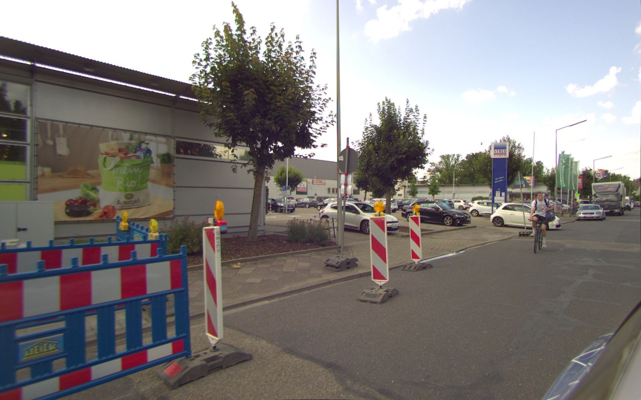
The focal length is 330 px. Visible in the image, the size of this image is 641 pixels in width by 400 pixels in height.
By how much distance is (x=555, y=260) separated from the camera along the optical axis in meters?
8.31

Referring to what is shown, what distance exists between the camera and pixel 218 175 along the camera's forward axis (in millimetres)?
12937

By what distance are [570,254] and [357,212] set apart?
8.00 metres

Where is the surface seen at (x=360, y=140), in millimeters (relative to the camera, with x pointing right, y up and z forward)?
(2555, 3127, 19302)

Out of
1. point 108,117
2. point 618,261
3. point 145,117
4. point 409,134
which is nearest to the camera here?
point 618,261

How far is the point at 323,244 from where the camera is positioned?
418 inches

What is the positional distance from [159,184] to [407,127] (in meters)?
12.7

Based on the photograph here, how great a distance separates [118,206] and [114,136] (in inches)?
82.2

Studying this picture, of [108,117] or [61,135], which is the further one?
[108,117]

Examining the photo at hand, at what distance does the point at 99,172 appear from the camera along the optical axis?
1009cm

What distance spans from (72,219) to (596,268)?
13475 mm

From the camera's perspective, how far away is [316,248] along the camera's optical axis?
9.93 metres

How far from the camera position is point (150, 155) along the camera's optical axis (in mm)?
11063

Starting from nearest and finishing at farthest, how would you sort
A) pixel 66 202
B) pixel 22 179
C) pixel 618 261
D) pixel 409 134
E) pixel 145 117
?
pixel 618 261
pixel 22 179
pixel 66 202
pixel 145 117
pixel 409 134

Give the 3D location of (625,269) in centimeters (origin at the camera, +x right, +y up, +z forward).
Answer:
(666, -153, 715)

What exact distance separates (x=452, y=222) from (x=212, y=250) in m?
17.3

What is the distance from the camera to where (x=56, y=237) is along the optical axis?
9422 mm

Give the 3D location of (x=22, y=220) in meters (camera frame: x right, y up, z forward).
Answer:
(-7.35, -0.59, 8.31)

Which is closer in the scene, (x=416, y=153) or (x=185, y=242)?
(x=185, y=242)

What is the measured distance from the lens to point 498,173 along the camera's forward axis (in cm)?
2650

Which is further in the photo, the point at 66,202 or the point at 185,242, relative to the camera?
the point at 66,202

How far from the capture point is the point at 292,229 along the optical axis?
35.9ft

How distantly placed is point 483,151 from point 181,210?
2952 centimetres
